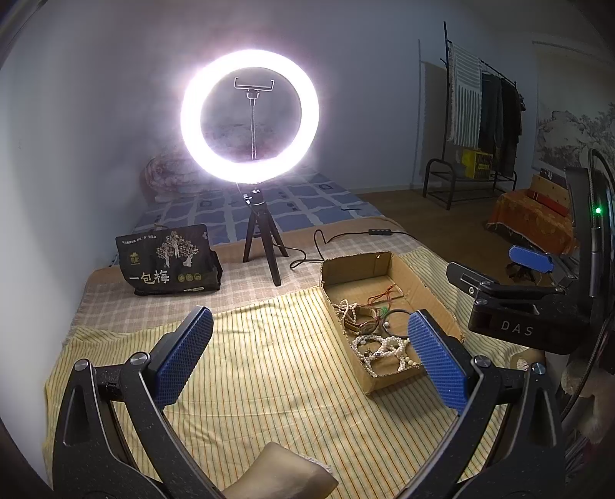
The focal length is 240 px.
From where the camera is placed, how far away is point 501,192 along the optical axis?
2.257m

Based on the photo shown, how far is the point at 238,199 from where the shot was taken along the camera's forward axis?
102.0 centimetres

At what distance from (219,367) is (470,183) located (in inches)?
112.70

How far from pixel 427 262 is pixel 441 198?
173.7 centimetres

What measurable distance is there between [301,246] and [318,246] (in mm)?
43

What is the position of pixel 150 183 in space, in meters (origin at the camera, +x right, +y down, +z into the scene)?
(-0.767, -0.287, 0.947)

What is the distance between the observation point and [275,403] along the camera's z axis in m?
0.266

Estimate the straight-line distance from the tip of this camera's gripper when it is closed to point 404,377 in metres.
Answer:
0.234

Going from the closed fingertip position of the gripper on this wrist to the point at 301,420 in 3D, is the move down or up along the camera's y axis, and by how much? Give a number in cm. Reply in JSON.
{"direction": "down", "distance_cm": 19.7}

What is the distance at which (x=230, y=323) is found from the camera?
39.3 cm

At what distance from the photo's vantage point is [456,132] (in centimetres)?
156.2

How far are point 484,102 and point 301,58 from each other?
5.592 ft

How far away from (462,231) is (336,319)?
1504mm

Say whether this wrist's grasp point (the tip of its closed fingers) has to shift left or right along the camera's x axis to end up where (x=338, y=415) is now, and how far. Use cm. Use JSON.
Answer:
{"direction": "right", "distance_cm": 4.0}

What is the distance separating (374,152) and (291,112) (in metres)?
1.694

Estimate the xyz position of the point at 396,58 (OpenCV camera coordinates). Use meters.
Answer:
(0.774, -1.606, 1.494)

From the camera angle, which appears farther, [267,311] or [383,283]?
[383,283]

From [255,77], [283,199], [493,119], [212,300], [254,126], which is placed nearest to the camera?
[255,77]

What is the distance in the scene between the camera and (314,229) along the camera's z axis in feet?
2.337

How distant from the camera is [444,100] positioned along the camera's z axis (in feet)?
5.908

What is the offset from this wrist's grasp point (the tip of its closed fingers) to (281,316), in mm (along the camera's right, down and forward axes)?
(-47, 99, 280)

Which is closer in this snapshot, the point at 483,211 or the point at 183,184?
the point at 183,184

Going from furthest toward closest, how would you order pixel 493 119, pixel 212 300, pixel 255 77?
1. pixel 493 119
2. pixel 212 300
3. pixel 255 77

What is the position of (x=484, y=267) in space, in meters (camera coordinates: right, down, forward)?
(0.968, 0.141, 1.033)

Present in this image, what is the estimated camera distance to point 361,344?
1.136 ft

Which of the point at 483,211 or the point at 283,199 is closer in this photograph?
the point at 283,199

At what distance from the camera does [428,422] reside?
21.8cm
